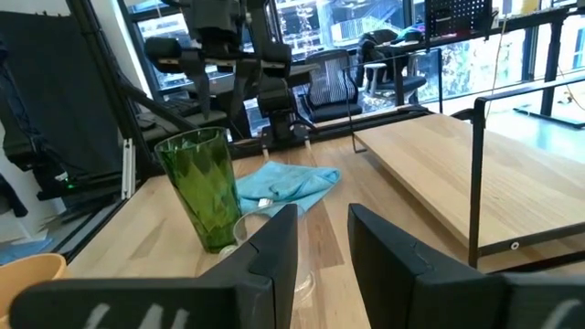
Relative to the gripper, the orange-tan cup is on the left.
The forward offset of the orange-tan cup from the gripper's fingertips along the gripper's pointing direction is 0.10 m.
